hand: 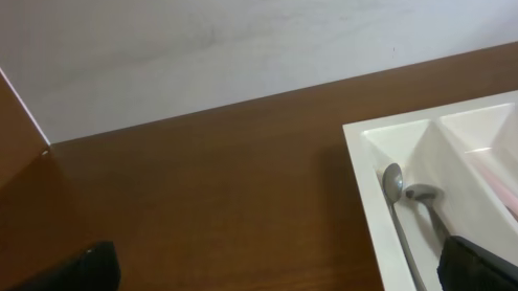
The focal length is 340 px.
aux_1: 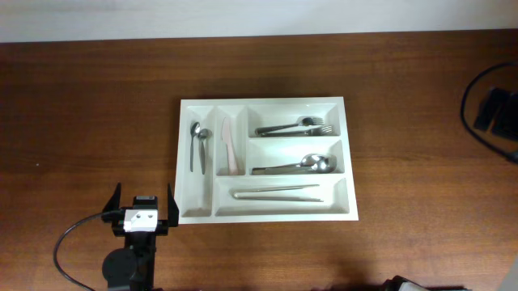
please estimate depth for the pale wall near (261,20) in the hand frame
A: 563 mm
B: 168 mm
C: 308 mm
A
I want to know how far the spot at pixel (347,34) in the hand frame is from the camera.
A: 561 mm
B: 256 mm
A
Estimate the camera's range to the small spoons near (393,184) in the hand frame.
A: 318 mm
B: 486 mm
A
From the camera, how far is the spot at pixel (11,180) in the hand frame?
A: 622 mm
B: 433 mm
A
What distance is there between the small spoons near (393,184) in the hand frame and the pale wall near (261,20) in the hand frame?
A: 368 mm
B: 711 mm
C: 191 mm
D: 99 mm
A
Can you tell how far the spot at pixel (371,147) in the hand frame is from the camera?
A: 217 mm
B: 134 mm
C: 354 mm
C
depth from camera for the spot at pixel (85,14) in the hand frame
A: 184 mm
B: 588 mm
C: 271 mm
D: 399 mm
B
